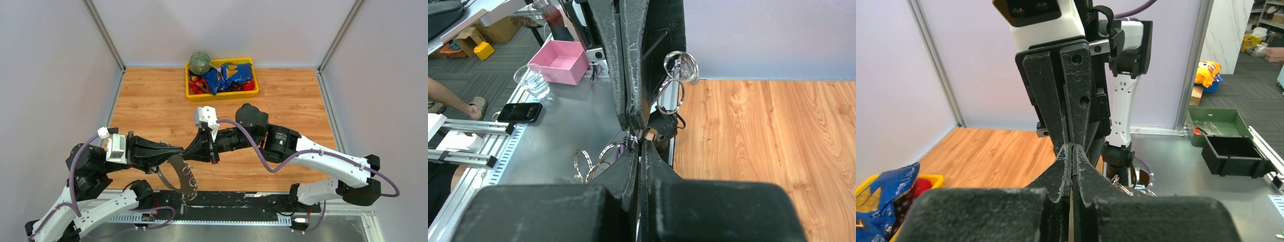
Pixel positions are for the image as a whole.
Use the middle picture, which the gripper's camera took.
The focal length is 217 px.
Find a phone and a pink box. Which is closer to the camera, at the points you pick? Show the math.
Phone: at (520, 112), depth ≈ 70.7 cm
Pink box: at (560, 60), depth ≈ 84.3 cm
Compare the depths: 70.7 < 84.3
Answer: phone
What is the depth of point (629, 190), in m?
0.07
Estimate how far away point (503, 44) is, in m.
2.58
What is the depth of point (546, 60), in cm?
81.1
